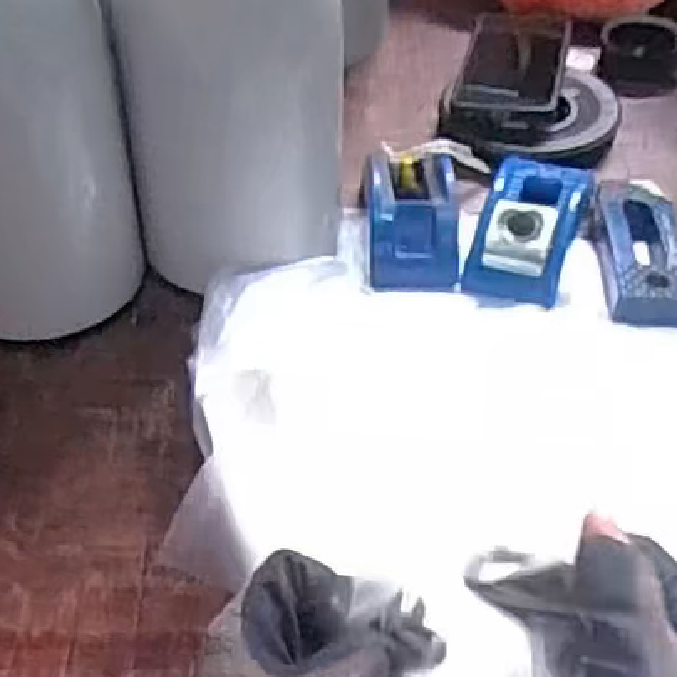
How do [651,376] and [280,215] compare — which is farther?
[280,215]

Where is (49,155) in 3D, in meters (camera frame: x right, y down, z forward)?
(-0.167, -0.105, 0.580)

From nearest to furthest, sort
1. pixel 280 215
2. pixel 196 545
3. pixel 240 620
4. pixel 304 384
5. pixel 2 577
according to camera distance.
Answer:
pixel 240 620, pixel 196 545, pixel 2 577, pixel 304 384, pixel 280 215

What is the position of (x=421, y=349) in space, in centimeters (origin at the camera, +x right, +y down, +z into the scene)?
(4.9, 0.7, 61.7)

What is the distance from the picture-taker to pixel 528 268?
2.169 feet

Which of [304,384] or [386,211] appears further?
[386,211]

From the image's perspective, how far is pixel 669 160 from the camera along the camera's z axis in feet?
2.606

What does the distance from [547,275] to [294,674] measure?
0.363 meters

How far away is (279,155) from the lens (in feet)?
2.088

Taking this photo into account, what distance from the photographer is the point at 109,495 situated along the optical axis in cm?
55.7

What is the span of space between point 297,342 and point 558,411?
0.509ft

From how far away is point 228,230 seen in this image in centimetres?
65.3

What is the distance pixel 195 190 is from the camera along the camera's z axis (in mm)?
633

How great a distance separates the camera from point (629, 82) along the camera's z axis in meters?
0.891

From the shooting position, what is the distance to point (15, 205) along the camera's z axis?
58.6 centimetres

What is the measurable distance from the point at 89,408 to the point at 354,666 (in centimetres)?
28.7

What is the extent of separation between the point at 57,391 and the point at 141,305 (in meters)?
0.088

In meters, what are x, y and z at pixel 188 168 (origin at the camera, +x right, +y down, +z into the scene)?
(-0.092, -0.103, 0.623)

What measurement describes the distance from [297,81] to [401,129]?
0.826ft

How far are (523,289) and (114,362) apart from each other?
0.268 meters

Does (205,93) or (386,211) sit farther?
(386,211)

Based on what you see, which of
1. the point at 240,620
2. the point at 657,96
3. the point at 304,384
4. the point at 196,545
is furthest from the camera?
the point at 657,96

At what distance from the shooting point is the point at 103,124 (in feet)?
1.963
